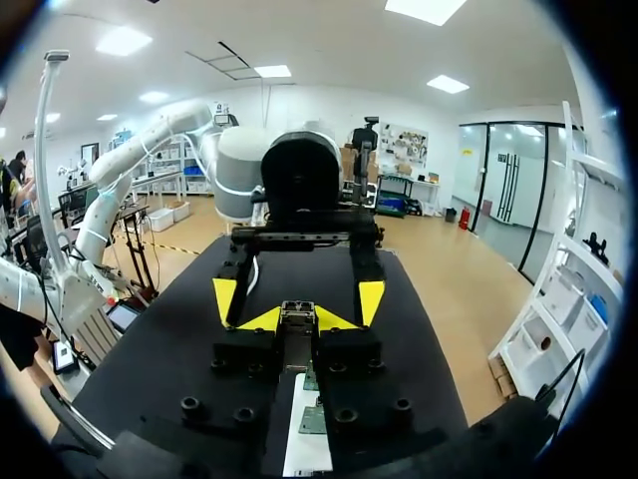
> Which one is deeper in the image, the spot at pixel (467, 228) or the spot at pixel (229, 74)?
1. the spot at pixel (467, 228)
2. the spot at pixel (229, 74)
1
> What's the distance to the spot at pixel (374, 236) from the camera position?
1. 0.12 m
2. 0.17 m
2
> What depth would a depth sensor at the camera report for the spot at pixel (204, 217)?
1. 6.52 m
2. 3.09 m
2
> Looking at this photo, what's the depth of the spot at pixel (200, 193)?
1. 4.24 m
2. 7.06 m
1
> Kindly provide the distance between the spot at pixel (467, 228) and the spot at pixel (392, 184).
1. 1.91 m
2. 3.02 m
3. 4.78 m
1
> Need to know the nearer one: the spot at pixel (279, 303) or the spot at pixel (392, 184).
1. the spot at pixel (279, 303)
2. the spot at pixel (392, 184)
1
